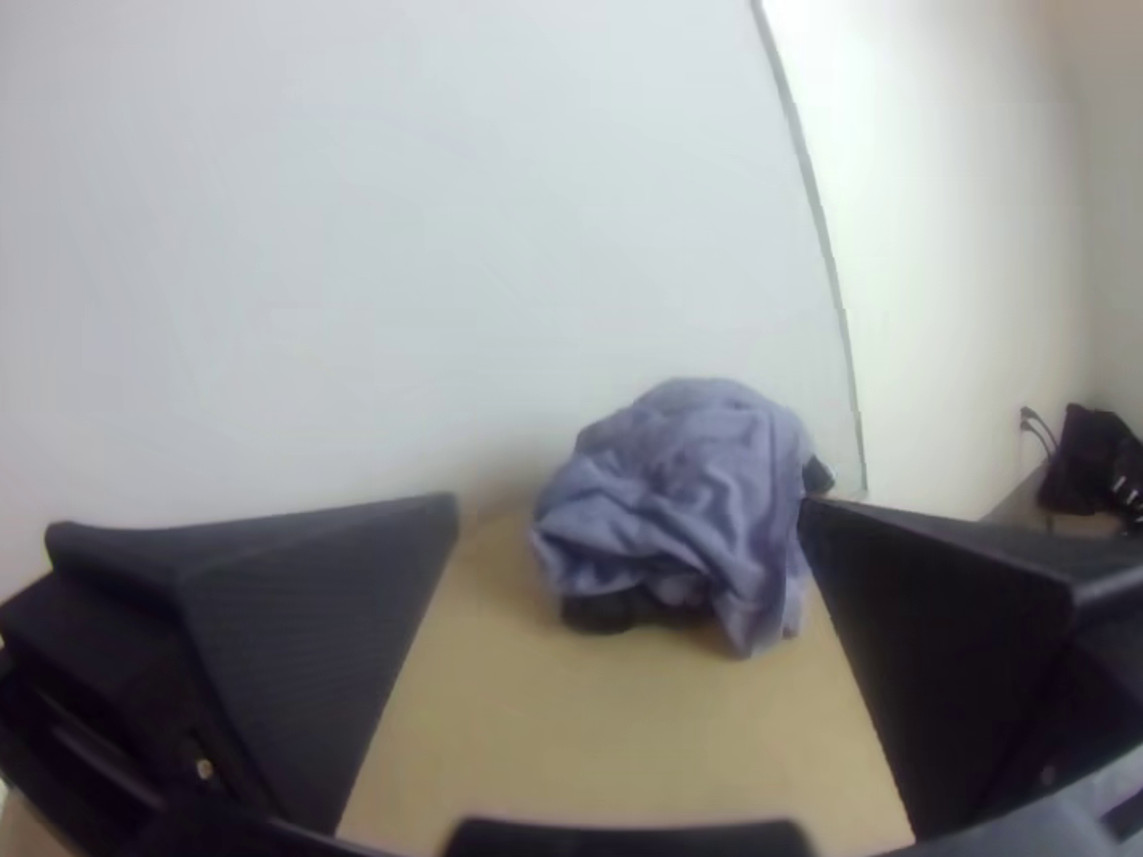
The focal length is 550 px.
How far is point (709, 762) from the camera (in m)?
0.262
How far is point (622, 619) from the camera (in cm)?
37.7
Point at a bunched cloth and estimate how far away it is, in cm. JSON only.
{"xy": [688, 500], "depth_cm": 37.7}
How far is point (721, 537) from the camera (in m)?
0.356
